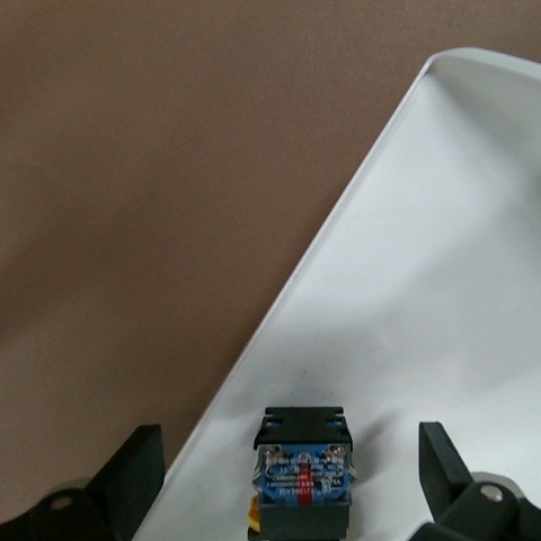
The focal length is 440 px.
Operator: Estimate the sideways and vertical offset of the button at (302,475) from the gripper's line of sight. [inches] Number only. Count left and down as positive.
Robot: [-0.2, 0.5]
